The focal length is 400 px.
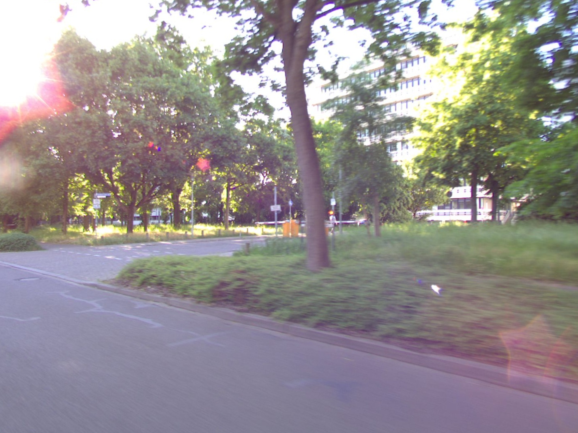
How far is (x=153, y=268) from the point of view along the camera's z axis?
927cm

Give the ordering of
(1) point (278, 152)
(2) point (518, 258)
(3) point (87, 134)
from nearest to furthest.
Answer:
(2) point (518, 258), (3) point (87, 134), (1) point (278, 152)

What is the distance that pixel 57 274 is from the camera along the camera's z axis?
12.0 meters

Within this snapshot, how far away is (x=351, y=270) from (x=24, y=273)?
447 inches

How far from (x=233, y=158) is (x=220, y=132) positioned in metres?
1.84

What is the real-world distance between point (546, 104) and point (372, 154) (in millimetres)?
7278

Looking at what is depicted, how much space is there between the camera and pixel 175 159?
24.9 metres

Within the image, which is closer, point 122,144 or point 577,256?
point 577,256

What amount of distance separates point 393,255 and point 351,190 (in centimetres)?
3274

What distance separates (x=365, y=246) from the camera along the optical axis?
13.2 metres

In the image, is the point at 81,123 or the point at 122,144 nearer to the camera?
the point at 81,123

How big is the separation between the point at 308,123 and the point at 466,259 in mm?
5903

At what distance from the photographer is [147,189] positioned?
97.5 ft

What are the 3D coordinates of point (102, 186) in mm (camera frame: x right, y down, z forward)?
(-15464, -2436, 33224)

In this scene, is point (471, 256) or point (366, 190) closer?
point (471, 256)

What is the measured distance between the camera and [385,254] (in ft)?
38.3

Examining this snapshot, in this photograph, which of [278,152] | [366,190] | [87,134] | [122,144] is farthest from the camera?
[278,152]

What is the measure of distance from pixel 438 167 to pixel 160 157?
54.1 feet

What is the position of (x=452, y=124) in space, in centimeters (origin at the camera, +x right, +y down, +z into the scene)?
(881, -485, 2193)

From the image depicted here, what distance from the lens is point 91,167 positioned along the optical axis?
2303 cm

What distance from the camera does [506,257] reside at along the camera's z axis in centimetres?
1023

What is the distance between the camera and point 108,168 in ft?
75.3

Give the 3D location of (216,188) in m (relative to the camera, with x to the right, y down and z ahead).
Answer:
(-12.07, -4.54, 67.38)
